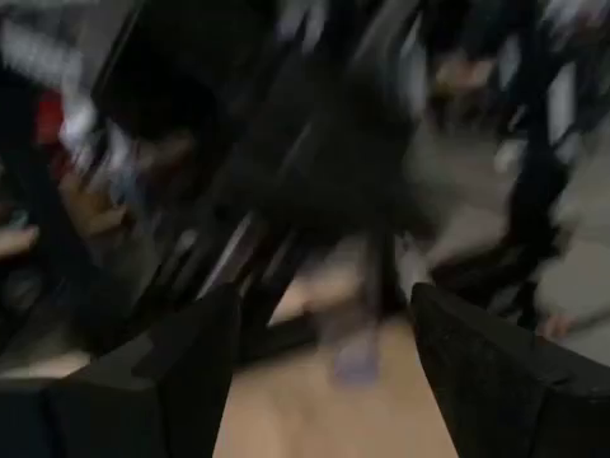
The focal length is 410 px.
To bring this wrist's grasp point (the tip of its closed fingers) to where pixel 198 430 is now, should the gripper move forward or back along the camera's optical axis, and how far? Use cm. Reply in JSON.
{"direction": "back", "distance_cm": 3.8}

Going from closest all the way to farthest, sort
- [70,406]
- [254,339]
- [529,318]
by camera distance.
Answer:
[70,406], [254,339], [529,318]

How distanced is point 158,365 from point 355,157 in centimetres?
11.0

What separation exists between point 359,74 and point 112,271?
1.317ft

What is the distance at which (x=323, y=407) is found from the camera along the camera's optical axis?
1.432 feet

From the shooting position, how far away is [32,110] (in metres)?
0.399

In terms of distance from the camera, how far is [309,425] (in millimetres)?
417

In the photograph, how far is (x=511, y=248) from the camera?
642mm

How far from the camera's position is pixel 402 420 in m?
0.401

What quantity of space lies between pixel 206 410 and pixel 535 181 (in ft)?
2.049

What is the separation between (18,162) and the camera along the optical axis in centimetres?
39.3

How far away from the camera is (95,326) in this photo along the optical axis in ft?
1.477

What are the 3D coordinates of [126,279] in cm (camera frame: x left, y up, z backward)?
(20.5, -5.8, -46.6)

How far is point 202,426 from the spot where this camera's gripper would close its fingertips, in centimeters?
4.7

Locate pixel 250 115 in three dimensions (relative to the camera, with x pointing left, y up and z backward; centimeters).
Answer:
(2.1, 4.4, -15.9)

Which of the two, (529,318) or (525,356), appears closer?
(525,356)

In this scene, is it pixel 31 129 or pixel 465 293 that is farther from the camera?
pixel 465 293

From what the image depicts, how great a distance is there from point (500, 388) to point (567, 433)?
14 millimetres

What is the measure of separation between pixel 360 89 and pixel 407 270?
41.1 cm

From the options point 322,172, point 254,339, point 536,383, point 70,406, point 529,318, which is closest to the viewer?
point 70,406

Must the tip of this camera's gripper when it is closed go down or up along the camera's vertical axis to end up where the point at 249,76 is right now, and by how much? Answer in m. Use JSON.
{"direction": "up", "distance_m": 0.079}

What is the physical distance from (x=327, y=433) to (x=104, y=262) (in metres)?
0.302

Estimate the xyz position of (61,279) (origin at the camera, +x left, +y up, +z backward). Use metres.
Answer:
(0.260, -0.054, -0.431)

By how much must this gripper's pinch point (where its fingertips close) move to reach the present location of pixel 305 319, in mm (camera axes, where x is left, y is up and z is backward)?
(7, -108, -469)

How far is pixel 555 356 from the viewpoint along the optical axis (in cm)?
6.7

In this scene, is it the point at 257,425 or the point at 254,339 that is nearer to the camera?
the point at 257,425

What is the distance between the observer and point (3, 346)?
269.0 centimetres
